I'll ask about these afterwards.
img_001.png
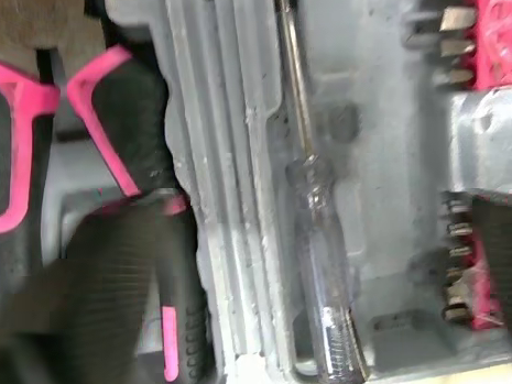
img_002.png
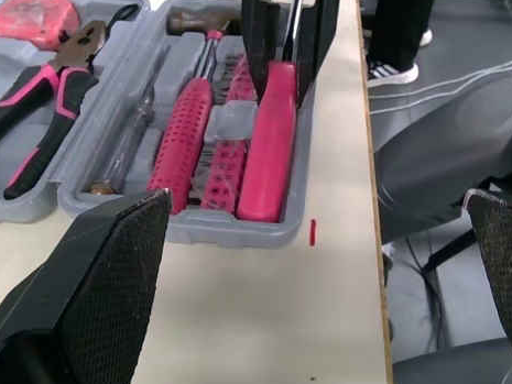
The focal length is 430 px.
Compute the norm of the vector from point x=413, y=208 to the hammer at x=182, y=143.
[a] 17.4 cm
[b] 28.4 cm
[b] 28.4 cm
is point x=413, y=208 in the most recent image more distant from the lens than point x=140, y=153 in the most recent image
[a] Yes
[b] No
[a] Yes
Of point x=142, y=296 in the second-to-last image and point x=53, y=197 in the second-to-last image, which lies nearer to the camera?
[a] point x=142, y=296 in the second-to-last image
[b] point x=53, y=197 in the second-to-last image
[a] point x=142, y=296 in the second-to-last image
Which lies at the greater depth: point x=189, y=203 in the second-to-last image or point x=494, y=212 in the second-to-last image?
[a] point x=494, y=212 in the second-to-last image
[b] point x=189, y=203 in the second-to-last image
[b] point x=189, y=203 in the second-to-last image
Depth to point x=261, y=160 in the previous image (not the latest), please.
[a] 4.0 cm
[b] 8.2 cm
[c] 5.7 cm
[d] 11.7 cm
[d] 11.7 cm
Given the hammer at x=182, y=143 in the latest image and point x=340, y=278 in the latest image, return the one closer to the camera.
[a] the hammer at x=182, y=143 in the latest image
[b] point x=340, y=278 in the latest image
[b] point x=340, y=278 in the latest image
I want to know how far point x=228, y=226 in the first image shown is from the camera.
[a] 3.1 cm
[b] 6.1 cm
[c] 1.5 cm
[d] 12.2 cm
[d] 12.2 cm
